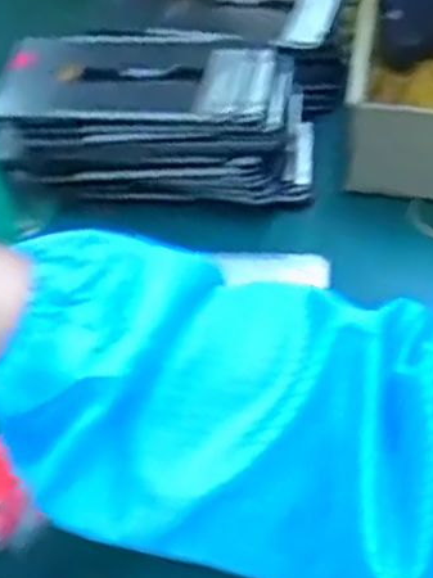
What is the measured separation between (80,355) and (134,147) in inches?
9.74

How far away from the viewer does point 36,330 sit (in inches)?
11.65

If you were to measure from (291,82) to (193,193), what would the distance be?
93 mm

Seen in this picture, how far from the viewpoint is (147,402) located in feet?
1.012

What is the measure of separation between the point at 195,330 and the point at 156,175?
22.2cm

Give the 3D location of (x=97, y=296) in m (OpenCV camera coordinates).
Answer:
(-0.043, 0.003, 0.304)

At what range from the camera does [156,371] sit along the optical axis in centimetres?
30.8

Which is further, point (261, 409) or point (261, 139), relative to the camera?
point (261, 139)

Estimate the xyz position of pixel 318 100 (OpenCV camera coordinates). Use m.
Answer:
(0.067, -0.122, 0.558)

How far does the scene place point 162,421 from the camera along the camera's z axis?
0.314 m

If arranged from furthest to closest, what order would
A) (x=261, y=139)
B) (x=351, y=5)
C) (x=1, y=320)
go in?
(x=351, y=5), (x=261, y=139), (x=1, y=320)

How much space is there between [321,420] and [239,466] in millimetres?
38

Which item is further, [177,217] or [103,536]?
[177,217]

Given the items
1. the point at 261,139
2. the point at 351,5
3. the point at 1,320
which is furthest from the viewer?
the point at 351,5

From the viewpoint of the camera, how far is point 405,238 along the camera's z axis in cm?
52.4

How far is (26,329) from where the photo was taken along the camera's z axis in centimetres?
29.7

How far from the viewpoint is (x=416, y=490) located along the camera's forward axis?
30.7 cm

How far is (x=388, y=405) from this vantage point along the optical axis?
0.321 m

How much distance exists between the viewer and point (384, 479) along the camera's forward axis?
1.044 ft

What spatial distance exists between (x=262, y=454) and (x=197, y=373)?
0.040 metres

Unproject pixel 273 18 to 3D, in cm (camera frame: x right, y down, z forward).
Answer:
(3.7, -17.2, 55.4)

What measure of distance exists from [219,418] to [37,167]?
0.858ft

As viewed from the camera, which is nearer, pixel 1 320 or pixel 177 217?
pixel 1 320
